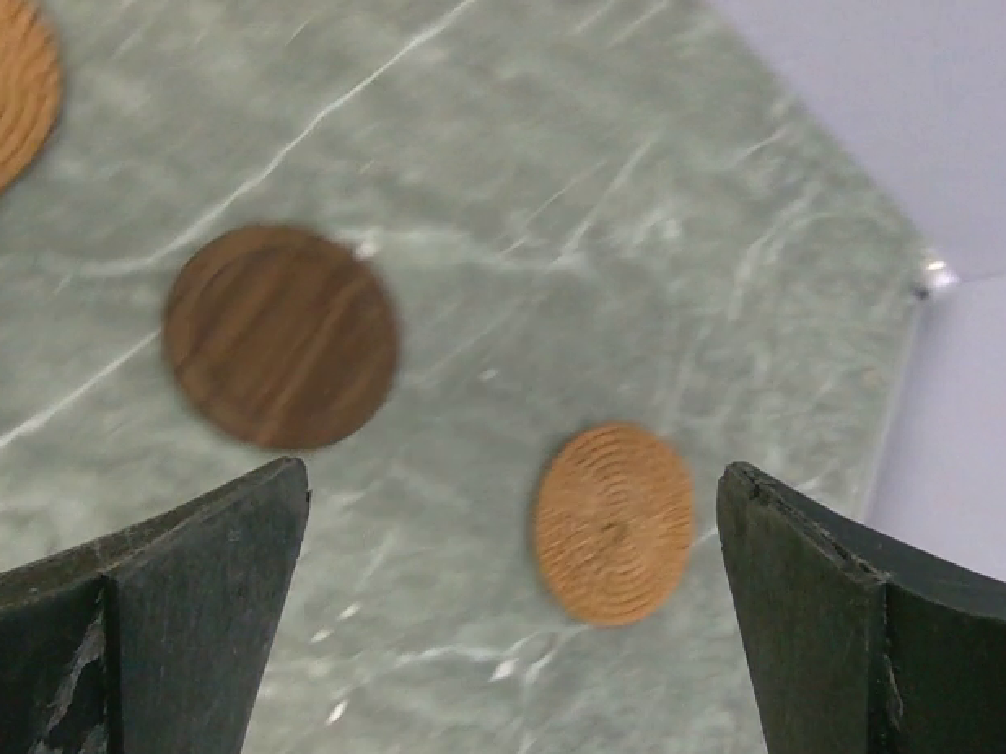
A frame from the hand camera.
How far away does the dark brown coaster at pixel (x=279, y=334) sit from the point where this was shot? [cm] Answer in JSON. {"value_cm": 27.3}
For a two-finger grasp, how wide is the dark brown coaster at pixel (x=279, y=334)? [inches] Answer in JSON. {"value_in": 3.4}
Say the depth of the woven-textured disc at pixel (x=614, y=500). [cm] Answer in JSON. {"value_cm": 34.8}
